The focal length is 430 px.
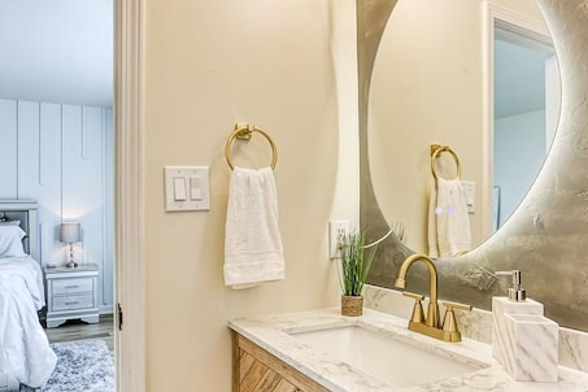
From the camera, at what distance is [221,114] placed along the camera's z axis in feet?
4.24

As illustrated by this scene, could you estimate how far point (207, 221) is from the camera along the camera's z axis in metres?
1.26

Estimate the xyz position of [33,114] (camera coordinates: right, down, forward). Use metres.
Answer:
(-2.91, -0.90, 4.55)

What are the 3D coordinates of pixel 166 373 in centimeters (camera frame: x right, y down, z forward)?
(-36, 51, 118)

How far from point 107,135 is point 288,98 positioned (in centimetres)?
418

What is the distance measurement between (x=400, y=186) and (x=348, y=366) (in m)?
0.68

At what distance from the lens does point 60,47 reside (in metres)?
3.05

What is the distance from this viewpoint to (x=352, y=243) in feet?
4.81

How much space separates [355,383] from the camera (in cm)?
82

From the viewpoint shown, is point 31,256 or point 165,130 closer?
point 165,130

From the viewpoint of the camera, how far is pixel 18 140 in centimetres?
447

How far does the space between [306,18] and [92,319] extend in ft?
14.1

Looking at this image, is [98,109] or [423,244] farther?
[98,109]

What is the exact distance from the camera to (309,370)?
90 cm

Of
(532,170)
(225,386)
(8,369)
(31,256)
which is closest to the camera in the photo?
(532,170)

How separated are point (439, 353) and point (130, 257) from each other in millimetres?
835

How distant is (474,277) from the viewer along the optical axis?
117 centimetres

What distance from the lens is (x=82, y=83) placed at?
3.94m

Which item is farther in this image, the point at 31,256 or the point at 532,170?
the point at 31,256

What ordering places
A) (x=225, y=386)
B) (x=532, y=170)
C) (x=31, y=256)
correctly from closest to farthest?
(x=532, y=170) → (x=225, y=386) → (x=31, y=256)

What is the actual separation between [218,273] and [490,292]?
2.42 feet

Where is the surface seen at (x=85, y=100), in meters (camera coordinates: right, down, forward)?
(-2.32, -1.06, 4.58)

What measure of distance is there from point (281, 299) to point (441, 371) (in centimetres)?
52
